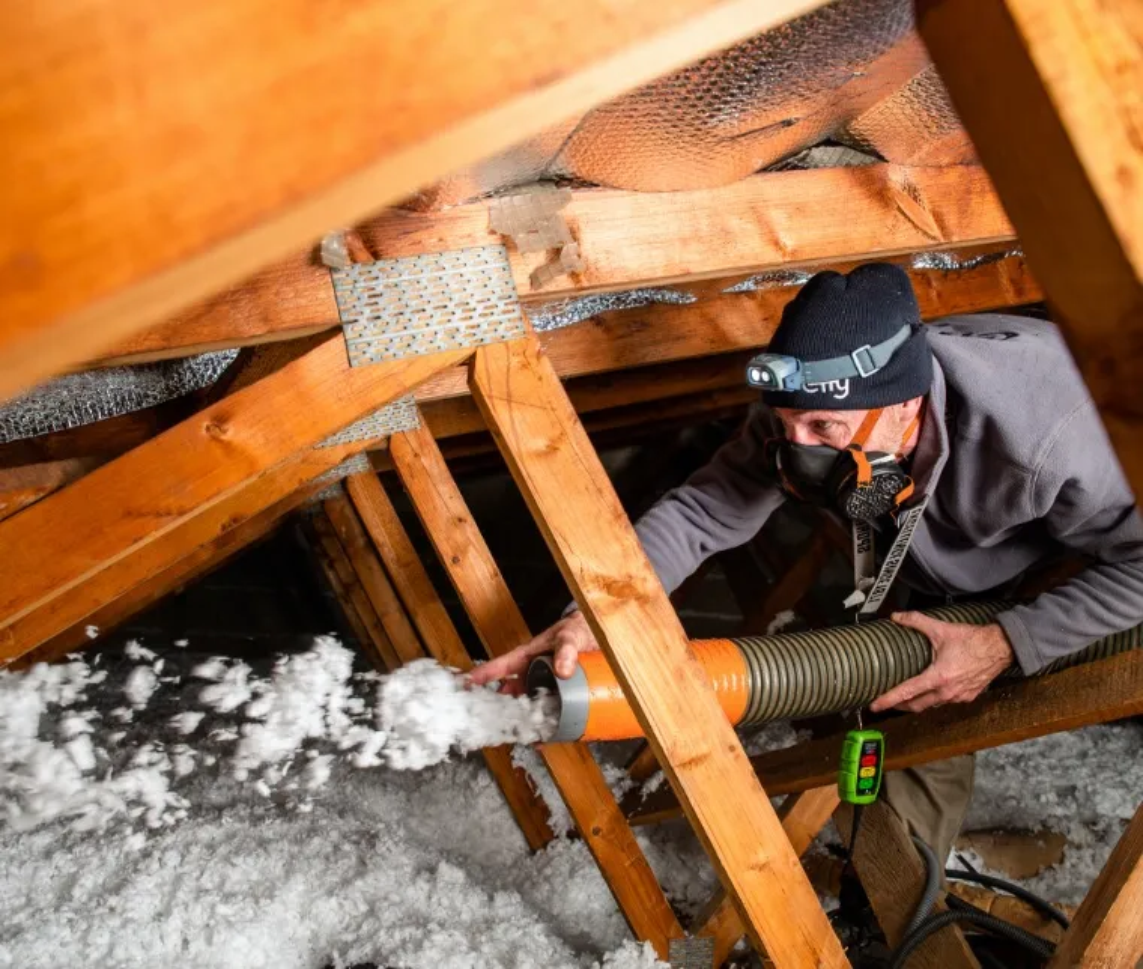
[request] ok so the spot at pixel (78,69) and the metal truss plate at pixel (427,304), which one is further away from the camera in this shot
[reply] metal truss plate at pixel (427,304)
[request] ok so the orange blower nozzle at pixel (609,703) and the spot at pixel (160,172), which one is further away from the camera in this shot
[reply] orange blower nozzle at pixel (609,703)
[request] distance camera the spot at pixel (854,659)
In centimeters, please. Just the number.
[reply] 196.7
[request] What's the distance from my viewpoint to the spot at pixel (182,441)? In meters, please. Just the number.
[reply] 1.545
